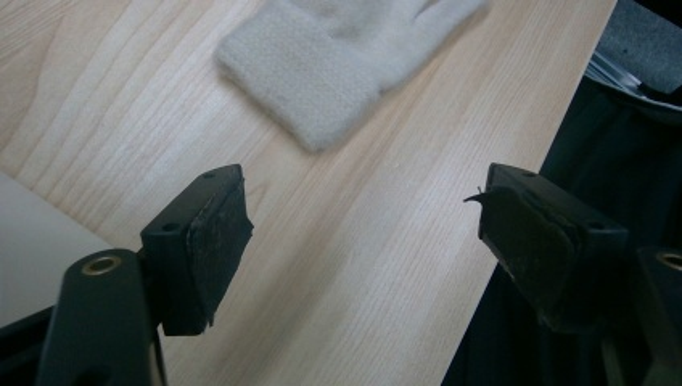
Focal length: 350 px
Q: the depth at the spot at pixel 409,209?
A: ~18.7 cm
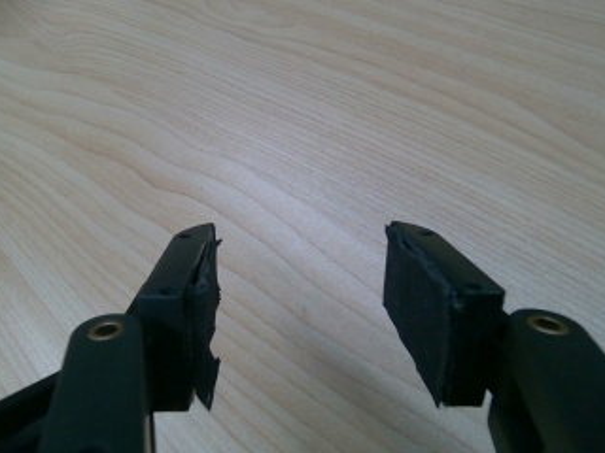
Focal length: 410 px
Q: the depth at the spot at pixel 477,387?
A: ~7.6 cm
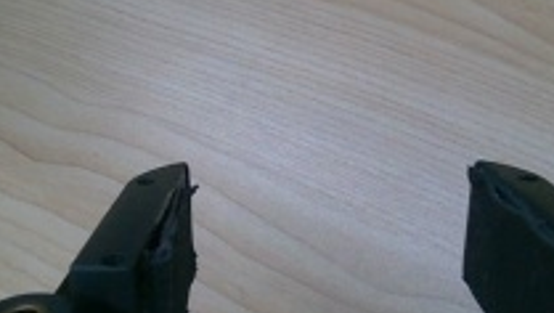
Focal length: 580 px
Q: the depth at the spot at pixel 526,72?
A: ~19.5 cm
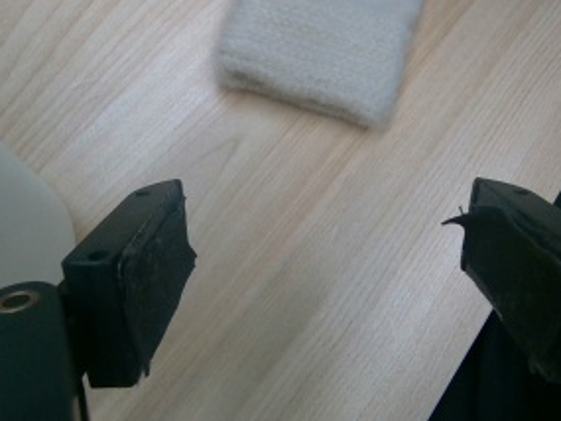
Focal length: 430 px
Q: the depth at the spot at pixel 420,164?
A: ~18.4 cm
